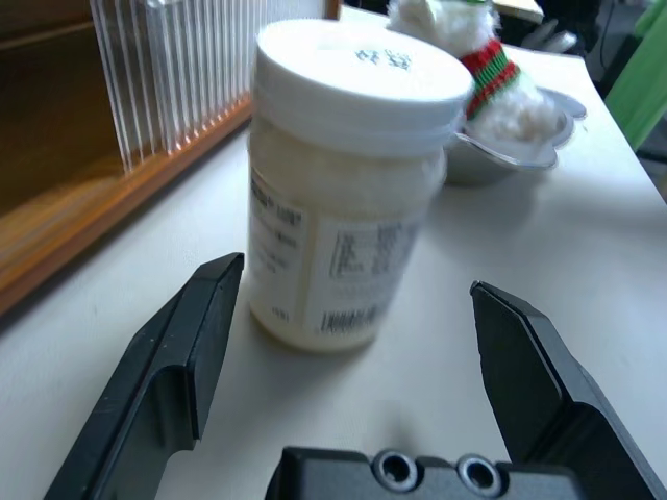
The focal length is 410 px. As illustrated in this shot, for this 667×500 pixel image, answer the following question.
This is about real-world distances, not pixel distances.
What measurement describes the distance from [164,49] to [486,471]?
7.49 inches

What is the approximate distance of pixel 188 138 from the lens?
213mm

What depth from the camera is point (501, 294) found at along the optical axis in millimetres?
103

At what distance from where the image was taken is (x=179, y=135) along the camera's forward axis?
0.679 ft

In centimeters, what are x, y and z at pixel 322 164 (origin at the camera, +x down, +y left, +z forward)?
(-2.2, 0.3, 10.2)

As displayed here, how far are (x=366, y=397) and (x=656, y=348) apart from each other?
134mm

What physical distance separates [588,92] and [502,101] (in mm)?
279

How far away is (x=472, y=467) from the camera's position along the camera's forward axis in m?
0.062

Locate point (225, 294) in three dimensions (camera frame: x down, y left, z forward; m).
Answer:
(0.011, 0.027, 0.105)

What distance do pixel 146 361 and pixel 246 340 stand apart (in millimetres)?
85

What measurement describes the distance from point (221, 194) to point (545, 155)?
19.8cm

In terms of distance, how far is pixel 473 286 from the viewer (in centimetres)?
11.5

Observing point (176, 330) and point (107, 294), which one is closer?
point (176, 330)

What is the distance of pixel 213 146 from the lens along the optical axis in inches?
9.28

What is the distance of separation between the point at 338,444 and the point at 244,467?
29mm

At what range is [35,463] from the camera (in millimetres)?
114

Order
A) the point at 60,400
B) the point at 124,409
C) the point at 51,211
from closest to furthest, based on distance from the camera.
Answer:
1. the point at 124,409
2. the point at 60,400
3. the point at 51,211

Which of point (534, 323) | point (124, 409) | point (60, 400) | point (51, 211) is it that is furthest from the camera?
point (51, 211)

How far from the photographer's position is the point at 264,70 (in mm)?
101

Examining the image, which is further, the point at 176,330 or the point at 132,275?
the point at 132,275

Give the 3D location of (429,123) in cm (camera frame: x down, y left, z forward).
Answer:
(-3.1, -2.3, 9.9)

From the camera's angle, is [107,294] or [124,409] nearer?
[124,409]

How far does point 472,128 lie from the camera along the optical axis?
0.826 ft
